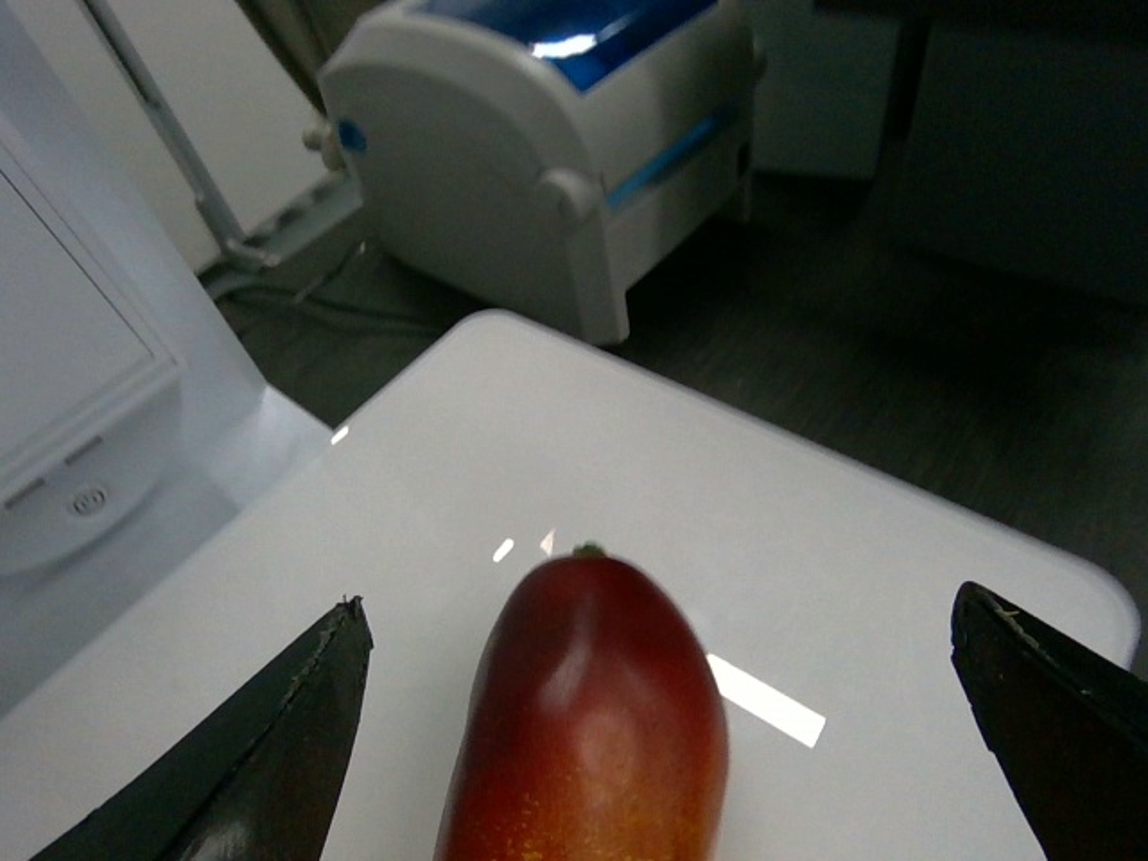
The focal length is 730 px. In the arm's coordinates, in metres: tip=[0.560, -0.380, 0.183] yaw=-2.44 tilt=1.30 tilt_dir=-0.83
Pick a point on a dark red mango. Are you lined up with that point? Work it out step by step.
Dark red mango: at (596, 743)
Spot straight below the gripper: (689, 780)
Offset right in the image ≈ -0.018 m
Offset up in the image ≈ 0.006 m
Image right, in the arm's axes = (cos(yaw), sin(yaw)) = (cos(-2.44), sin(-2.44)) = (-0.764, -0.645)
Image up, in the arm's axes = (-sin(yaw), cos(yaw)) = (0.645, -0.764)
Move = offset right × image right + offset up × image up = -0.018 × (-0.764, -0.645) + 0.006 × (0.645, -0.764) = (0.018, 0.007) m
Goal = tip + move = (0.560, -0.380) + (0.018, 0.007) = (0.578, -0.373) m
Length of the move = √(0.018² + 0.007²) = 0.019 m
Lined up (within 0.02 m)? 0.019 < 0.02, so yes
